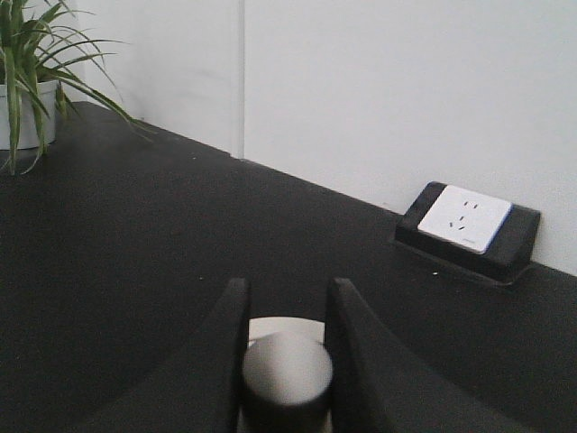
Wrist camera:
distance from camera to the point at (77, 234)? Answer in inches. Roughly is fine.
23 in

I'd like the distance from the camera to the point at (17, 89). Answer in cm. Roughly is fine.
79 cm

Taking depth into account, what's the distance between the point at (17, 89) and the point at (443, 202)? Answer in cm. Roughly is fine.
74 cm

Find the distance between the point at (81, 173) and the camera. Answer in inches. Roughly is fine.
31 in

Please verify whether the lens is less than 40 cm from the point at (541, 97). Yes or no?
No

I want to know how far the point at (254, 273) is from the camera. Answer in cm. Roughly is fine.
51 cm

